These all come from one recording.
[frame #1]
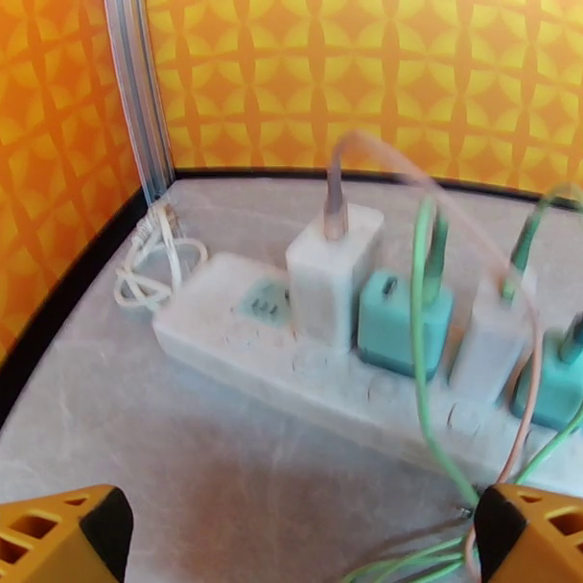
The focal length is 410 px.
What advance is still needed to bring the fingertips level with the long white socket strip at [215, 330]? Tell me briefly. The long white socket strip at [215, 330] is 13.8 centimetres ahead.
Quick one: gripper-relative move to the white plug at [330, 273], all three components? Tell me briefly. To get to the white plug at [330, 273]: 1.3 centimetres right, 1.7 centimetres up and 10.5 centimetres forward.
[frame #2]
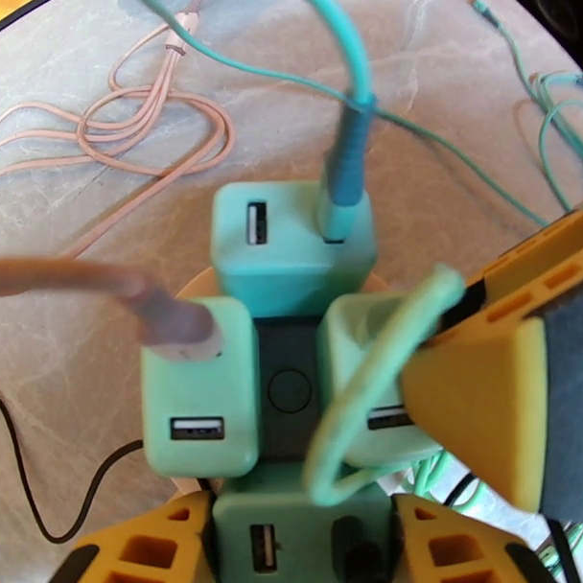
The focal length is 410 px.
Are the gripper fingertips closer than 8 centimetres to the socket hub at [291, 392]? Yes.
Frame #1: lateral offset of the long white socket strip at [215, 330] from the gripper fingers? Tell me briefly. 4.7 centimetres left.
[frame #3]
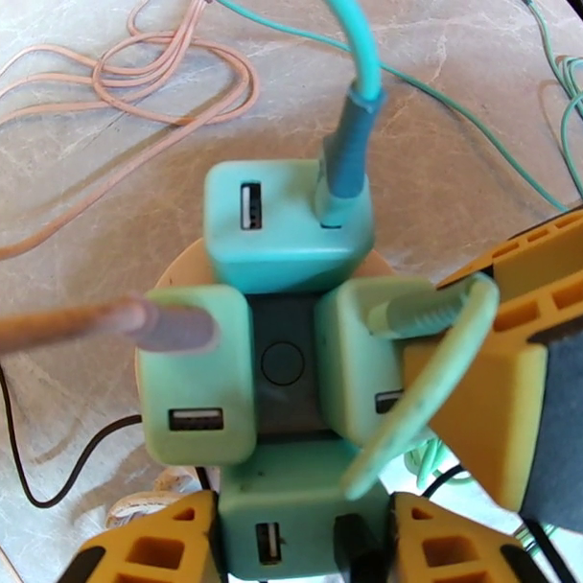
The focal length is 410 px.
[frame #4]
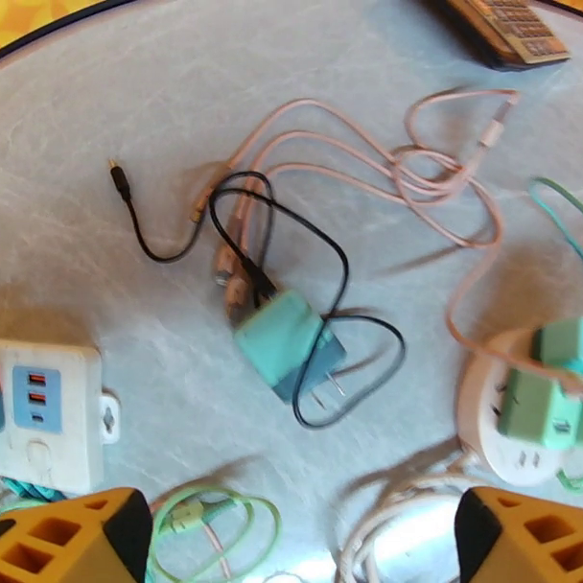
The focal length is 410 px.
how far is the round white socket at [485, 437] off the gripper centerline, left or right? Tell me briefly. Approximately 10.6 centimetres right.
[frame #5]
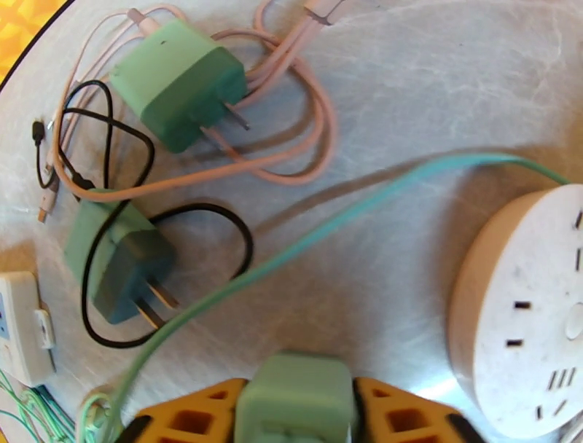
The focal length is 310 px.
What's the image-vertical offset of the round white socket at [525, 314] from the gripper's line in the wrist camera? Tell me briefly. 2.8 centimetres up in the tool frame.
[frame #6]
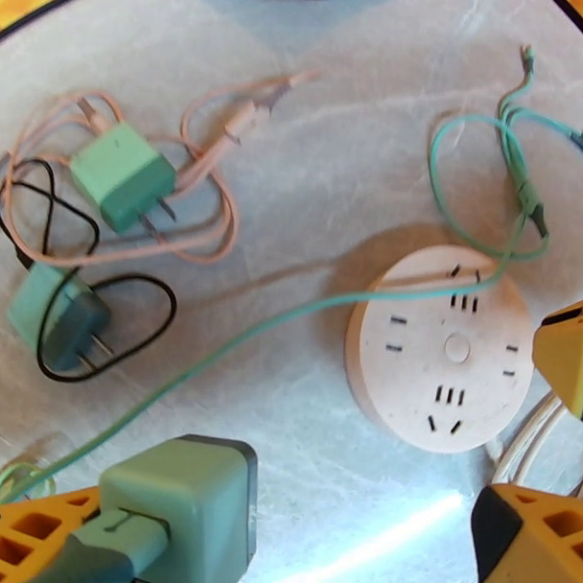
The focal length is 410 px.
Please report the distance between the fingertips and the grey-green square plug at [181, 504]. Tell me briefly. Roughly 3.5 centimetres.
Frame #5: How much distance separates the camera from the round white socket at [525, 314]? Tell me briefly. It's about 7.3 centimetres away.
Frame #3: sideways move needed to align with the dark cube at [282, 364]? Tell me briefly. Around 0.6 centimetres left.
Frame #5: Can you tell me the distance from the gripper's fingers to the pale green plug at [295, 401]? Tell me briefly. Close to 4.1 centimetres.
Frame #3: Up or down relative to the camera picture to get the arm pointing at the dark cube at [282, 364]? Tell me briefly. Needs to go up.
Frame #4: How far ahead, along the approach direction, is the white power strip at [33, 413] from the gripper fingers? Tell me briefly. I'd say 7.0 centimetres.
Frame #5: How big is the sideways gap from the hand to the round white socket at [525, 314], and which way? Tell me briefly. Something like 7.1 centimetres right.
